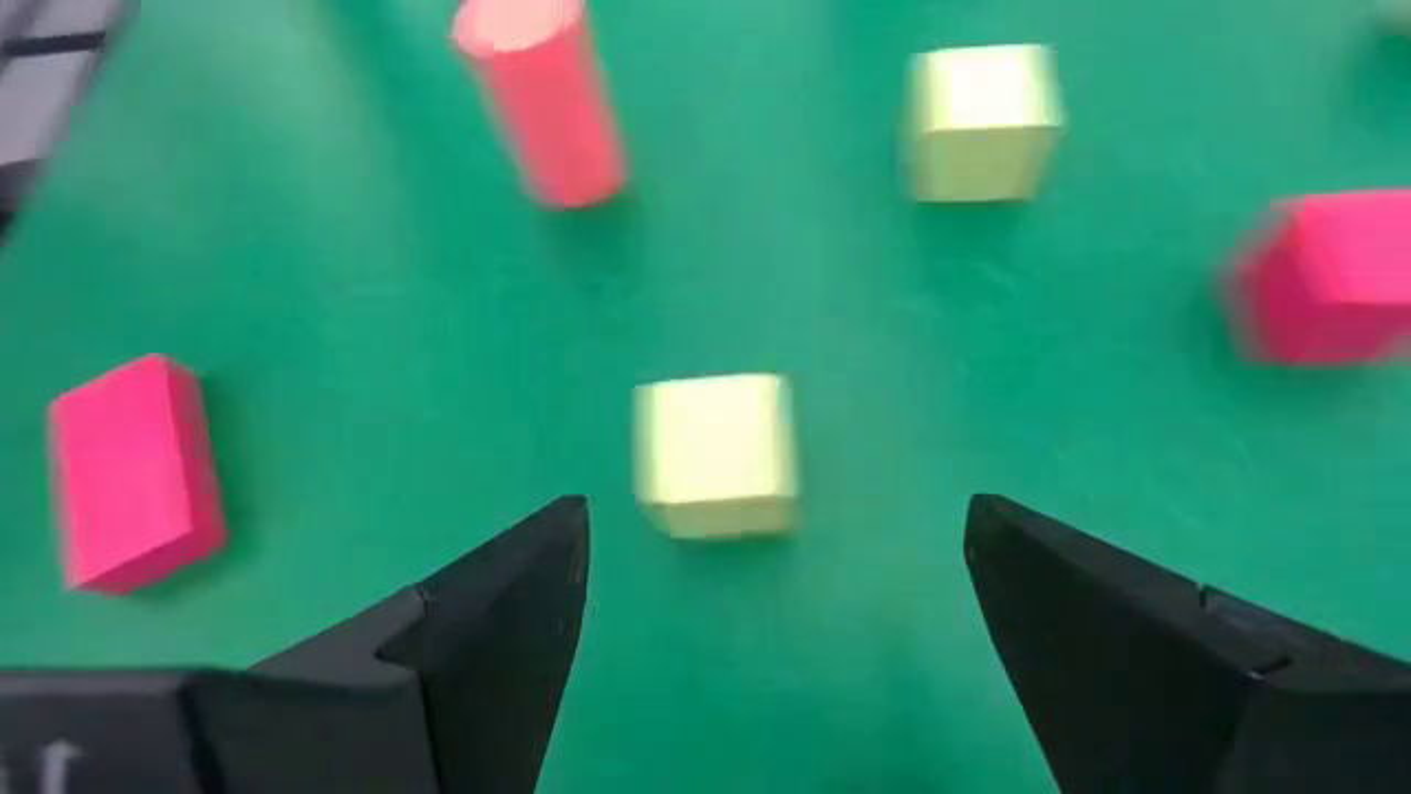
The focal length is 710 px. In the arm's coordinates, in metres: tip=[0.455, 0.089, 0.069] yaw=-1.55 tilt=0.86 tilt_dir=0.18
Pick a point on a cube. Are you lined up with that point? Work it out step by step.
Cube: pixel (986, 113)
Going straight down, the gripper lands at: (808, 609)
Error right in the image: about 0.056 m
Error up in the image: about 0.118 m
Image right, in the arm's axes = (cos(yaw), sin(yaw)) = (cos(-1.55), sin(-1.55)) = (0.021, -1.000)
Image up, in the arm's axes = (-sin(yaw), cos(yaw)) = (1.000, 0.021)
Move = error right * image right + error up * image up = 0.056 * (0.021, -1.000) + 0.118 * (1.000, 0.021) = (0.119, -0.054) m
Target = tip + move = (0.455, 0.089) + (0.119, -0.054) = (0.574, 0.035) m
Length of the move = sqrt(0.119^2 + (-0.054)^2) = 0.131 m
Lined up (within 0.02 m)? 0.131 >= 0.02, so no
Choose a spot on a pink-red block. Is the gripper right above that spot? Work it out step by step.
Pink-red block: pixel (135, 470)
Going straight down, the gripper lands at: (808, 609)
Error right in the image: about -0.172 m
Error up in the image: about 0.037 m
Image right, in the arm's axes = (cos(yaw), sin(yaw)) = (cos(-1.55), sin(-1.55)) = (0.021, -1.000)
Image up, in the arm's axes = (-sin(yaw), cos(yaw)) = (1.000, 0.021)
Move = error right * image right + error up * image up = -0.172 * (0.021, -1.000) + 0.037 * (1.000, 0.021) = (0.033, 0.173) m
Target = tip + move = (0.455, 0.089) + (0.033, 0.173) = (0.488, 0.262) m
Length of the move = sqrt(0.033^2 + 0.173^2) = 0.176 m
Lined up (within 0.02 m)? 0.176 >= 0.02, so no
